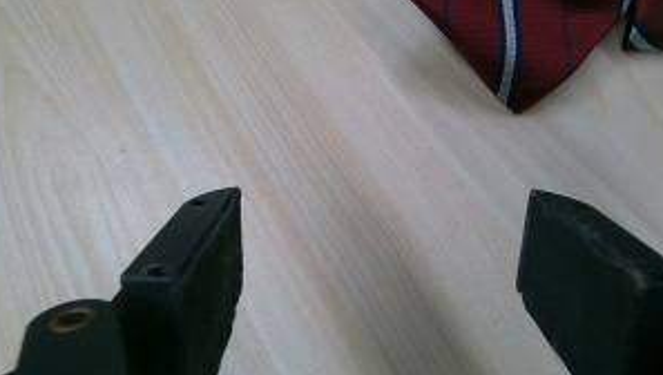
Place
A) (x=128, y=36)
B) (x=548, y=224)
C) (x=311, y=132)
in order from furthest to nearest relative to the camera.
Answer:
(x=128, y=36) > (x=311, y=132) > (x=548, y=224)

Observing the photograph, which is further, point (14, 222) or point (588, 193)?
point (14, 222)

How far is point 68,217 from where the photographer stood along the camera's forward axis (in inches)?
6.73

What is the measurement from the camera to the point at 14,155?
181 millimetres

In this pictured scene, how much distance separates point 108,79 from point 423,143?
0.398ft

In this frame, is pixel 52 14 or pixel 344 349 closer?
pixel 344 349

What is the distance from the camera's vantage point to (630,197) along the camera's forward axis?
0.493 feet

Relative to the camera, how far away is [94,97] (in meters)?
0.184

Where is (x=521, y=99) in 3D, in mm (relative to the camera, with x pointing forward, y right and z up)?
(156, 61, 29)

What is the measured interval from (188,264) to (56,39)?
0.167 m

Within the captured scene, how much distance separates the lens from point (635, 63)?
0.162 meters

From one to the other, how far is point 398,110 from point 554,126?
0.052 metres

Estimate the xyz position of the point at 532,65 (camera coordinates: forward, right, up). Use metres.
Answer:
(0.150, 0.062, 0.038)

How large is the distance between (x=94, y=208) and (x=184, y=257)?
11.5 cm

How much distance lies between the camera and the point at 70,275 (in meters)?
0.165

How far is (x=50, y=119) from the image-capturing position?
184 millimetres

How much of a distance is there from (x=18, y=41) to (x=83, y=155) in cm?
6.3

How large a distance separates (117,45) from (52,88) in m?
0.030

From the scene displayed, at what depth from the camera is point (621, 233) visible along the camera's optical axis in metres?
0.079

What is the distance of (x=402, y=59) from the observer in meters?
0.173

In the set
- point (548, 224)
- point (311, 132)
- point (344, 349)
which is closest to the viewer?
point (548, 224)

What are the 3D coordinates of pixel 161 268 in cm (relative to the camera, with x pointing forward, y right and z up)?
(7.0, -2.5, -1.2)
